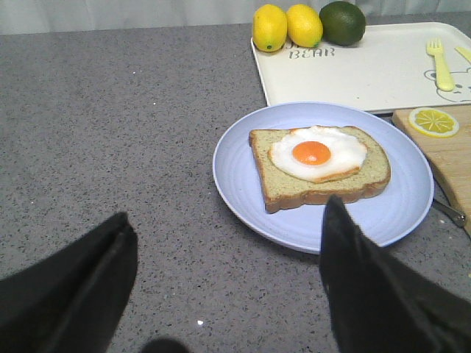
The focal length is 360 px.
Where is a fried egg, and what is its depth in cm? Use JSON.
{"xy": [316, 154], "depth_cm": 37.8}
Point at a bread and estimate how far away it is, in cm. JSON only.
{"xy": [285, 191], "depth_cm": 35.8}
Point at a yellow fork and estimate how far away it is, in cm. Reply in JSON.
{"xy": [445, 82], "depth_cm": 53.1}
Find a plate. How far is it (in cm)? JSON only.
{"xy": [386, 217], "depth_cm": 35.5}
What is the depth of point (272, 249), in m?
0.34
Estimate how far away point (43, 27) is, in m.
0.71
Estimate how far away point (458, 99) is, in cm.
51.1
